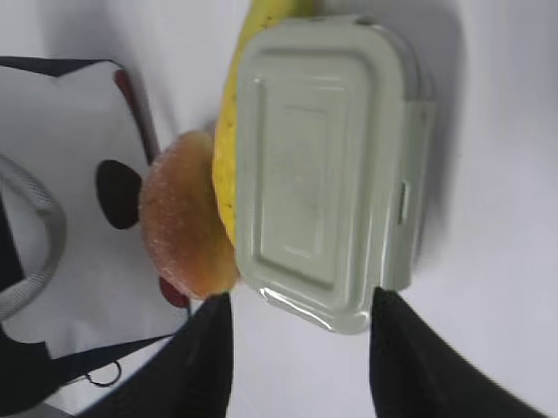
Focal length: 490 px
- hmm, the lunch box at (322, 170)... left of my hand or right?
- Right
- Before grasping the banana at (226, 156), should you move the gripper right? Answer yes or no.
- No
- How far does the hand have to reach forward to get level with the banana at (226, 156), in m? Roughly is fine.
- 0.20m
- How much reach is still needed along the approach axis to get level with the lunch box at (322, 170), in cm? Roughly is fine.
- 12cm
